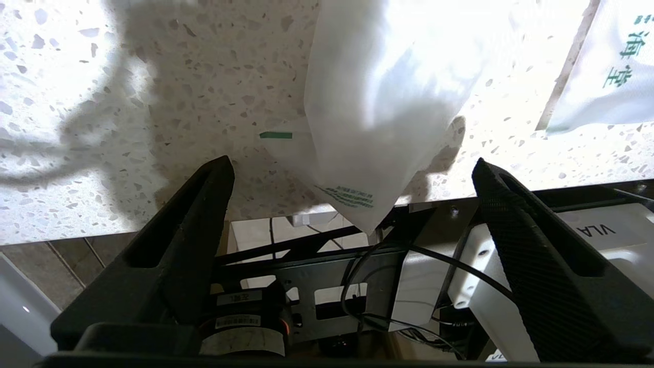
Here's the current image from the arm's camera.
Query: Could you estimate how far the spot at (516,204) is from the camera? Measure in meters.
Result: 0.104 meters
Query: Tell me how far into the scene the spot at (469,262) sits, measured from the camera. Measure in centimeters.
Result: 33.3 centimeters
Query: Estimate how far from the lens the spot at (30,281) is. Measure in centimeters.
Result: 52.7 centimeters
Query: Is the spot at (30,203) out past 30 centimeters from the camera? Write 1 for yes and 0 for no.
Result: 0
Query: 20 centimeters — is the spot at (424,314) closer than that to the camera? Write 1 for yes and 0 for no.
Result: 0
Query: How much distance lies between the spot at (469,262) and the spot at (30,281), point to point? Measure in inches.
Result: 25.5 inches
